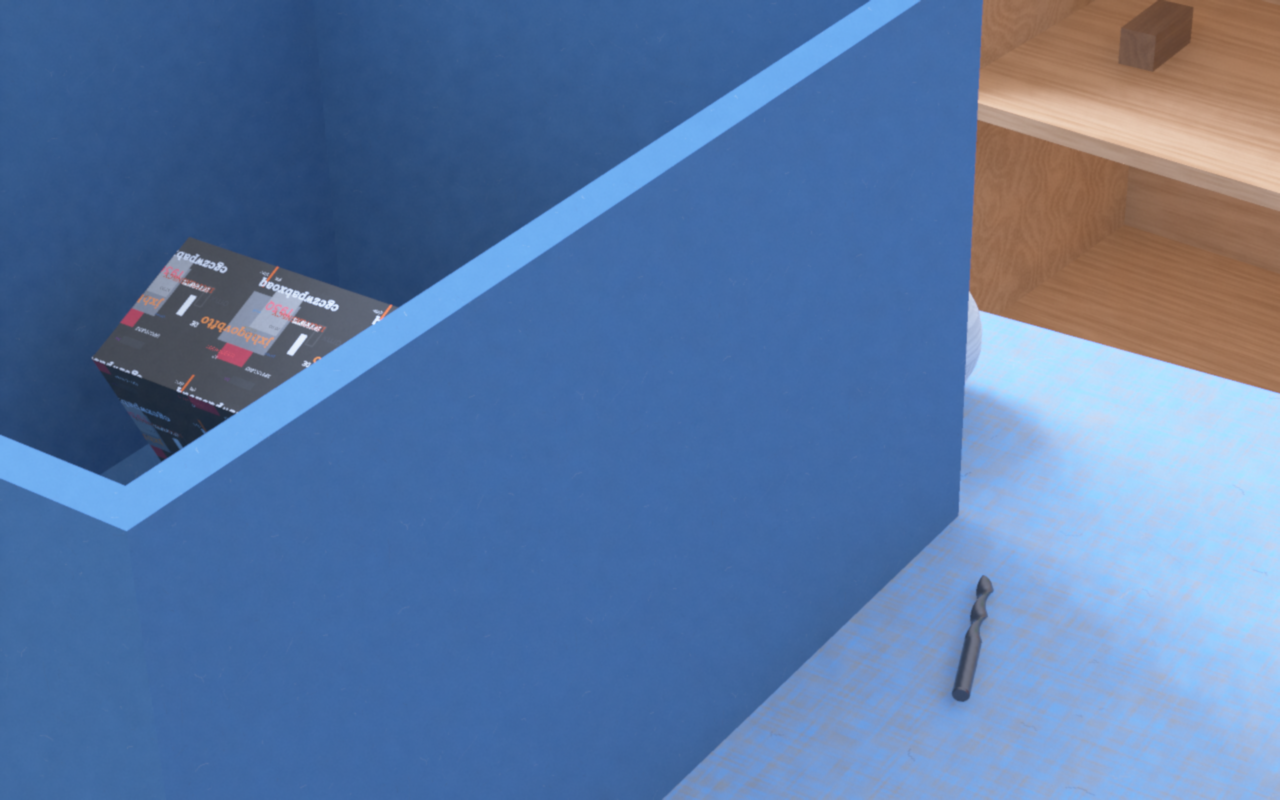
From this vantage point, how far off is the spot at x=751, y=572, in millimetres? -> Approximately 860 millimeters.
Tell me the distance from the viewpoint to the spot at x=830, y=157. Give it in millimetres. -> Approximately 825 millimeters.
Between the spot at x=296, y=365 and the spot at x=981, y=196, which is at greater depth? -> The spot at x=981, y=196.
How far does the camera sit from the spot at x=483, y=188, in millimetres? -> Approximately 1038 millimeters.
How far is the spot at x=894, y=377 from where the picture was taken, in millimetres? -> Approximately 909 millimeters.
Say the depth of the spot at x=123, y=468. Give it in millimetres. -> Approximately 1024 millimeters.
